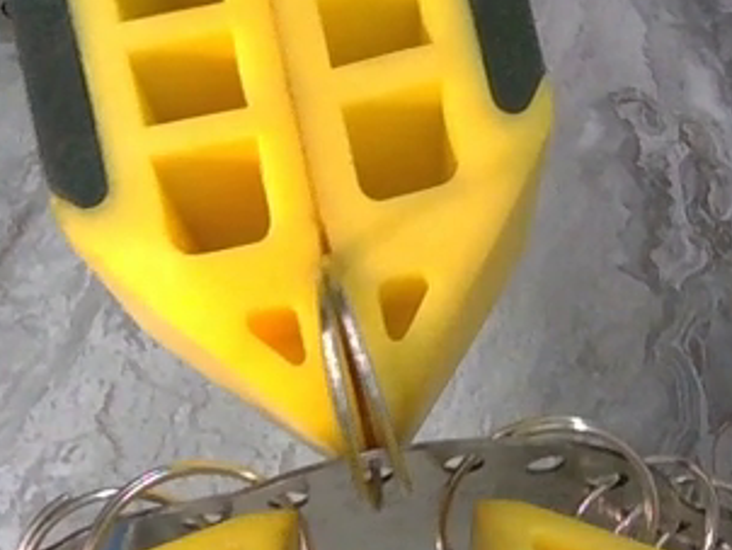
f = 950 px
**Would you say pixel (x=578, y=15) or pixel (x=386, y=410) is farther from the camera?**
pixel (x=578, y=15)

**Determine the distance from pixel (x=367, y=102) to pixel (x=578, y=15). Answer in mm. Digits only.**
371

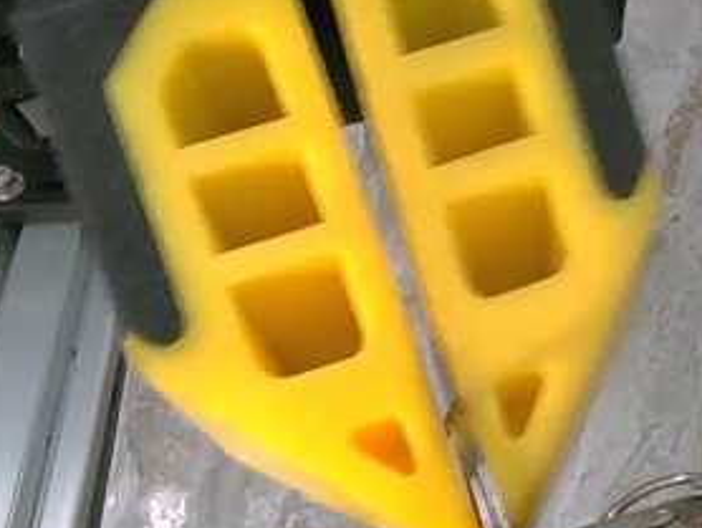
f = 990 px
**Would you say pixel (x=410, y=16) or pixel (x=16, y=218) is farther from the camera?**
pixel (x=16, y=218)

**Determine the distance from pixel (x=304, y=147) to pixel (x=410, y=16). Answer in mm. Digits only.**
19

